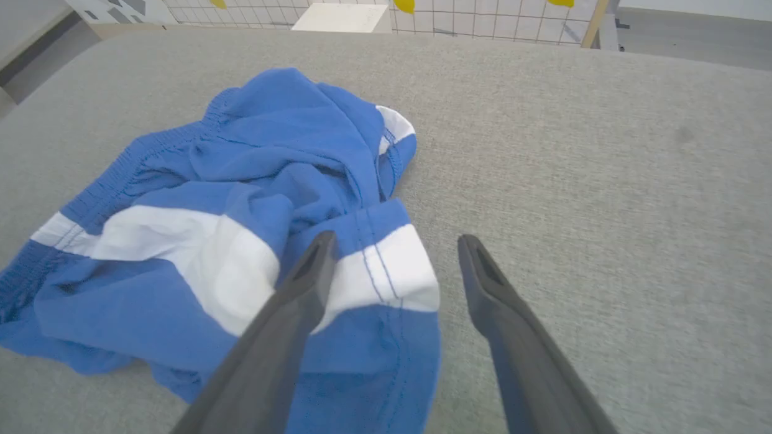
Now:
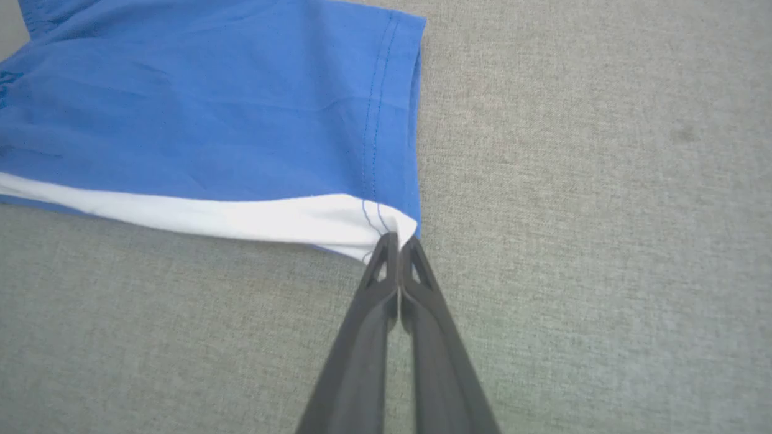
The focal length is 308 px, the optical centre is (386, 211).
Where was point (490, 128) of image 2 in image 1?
[724, 356]
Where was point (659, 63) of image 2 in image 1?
out of view
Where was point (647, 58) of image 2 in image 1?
out of view
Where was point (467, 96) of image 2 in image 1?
[688, 305]
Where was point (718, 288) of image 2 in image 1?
out of view
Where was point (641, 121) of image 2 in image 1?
out of view
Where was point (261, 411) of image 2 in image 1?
out of view
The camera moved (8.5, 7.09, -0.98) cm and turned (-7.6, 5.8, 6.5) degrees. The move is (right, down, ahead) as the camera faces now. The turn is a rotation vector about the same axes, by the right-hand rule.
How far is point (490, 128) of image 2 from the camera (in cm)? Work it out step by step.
In image 1: (724, 356)
Lens distortion: too large to triangulate
Depth by eye ≈ 15.6 cm
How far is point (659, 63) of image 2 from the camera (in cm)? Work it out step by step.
In image 1: out of view, so can't triangulate
Depth by eye ≈ 16.3 cm
